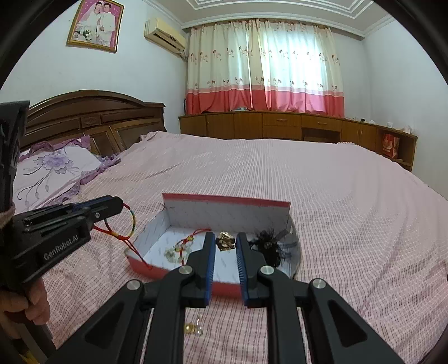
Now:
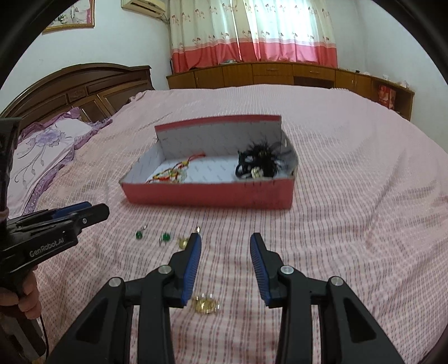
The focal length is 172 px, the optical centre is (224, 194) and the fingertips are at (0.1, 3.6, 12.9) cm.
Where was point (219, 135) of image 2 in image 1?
[226, 213]
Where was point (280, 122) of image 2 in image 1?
[289, 208]
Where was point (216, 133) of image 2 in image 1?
[223, 211]
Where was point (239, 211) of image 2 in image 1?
[240, 302]
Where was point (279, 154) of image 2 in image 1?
[284, 245]
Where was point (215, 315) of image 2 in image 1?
out of view
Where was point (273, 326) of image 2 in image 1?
out of view
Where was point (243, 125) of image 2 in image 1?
[251, 207]
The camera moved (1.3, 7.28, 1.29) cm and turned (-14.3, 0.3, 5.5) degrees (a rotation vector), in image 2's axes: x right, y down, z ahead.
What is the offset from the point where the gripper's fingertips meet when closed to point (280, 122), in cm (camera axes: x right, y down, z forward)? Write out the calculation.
Same point in image 1: (289, 208)
Lens distortion: too large to triangulate
Depth ≈ 28.8 cm
Right of the camera ≈ 10.5 cm
Down from the camera ≈ -13.4 cm
Offset = (right, down, depth) - fingertips = (10.5, -13.4, 28.8) - (0.1, 3.6, 12.9) = (10.4, -17.0, 15.9) cm
Between the fingers? no
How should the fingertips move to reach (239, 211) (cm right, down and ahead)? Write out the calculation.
Same point in image 1: (240, 302)
Lens distortion: too large to triangulate
Depth ≈ 22.8 cm
Right of the camera = (x - centre x) · depth / focal length = (239 - 224) · 22.8 / 172 = 2.0 cm
Down from the camera = (y - centre y) · depth / focal length = (211 - 194) · 22.8 / 172 = 2.3 cm
Offset = (right, down, depth) - fingertips = (2.0, 2.3, 22.8) - (0.1, 3.6, 12.9) = (1.9, -1.3, 9.9) cm
Between the fingers? no
